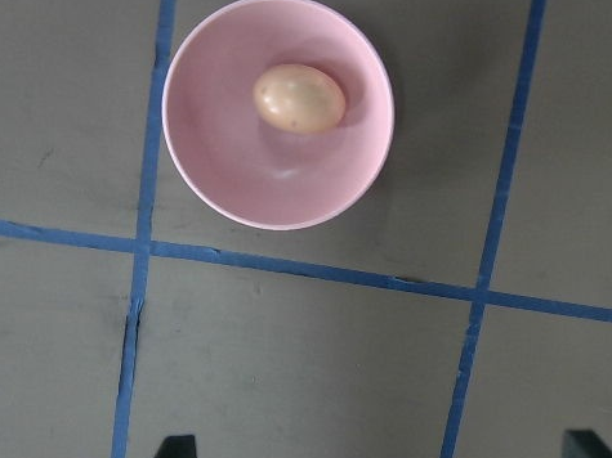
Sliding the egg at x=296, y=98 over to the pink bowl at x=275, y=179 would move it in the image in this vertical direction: down.
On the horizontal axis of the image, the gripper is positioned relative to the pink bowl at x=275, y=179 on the right.
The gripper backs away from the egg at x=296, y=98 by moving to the right.
